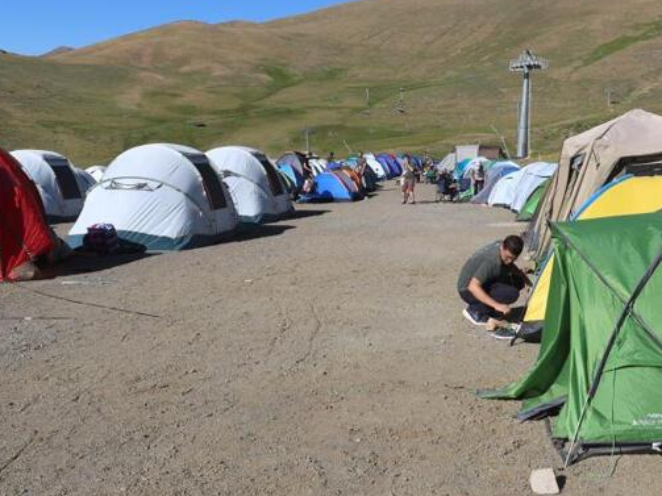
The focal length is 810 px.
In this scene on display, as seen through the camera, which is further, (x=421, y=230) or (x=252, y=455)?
(x=421, y=230)

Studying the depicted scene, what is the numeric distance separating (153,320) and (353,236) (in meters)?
8.57

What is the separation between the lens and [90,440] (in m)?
5.52

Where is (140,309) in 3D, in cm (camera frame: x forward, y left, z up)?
(980, 229, -74)

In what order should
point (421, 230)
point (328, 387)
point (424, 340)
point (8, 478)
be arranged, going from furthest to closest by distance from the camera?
point (421, 230), point (424, 340), point (328, 387), point (8, 478)

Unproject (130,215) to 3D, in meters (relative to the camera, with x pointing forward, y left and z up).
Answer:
(15.19, 3.72, 0.61)

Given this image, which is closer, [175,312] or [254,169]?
[175,312]

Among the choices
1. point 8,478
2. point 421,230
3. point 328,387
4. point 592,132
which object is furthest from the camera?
point 421,230

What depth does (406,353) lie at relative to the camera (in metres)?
7.59

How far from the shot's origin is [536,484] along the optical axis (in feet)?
15.3

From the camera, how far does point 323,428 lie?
18.7 ft

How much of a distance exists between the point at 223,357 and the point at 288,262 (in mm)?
6079

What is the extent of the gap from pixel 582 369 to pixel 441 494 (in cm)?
139

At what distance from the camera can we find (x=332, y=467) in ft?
16.5

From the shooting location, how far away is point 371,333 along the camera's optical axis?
27.6 ft

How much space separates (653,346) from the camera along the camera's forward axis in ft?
17.1

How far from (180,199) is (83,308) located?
5.63 meters

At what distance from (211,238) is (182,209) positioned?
42.3 inches

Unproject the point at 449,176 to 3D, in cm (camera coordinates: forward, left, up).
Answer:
(2922, -427, 256)

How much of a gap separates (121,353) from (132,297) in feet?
9.46

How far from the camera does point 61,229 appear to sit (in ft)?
63.6

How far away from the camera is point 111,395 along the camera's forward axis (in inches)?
255
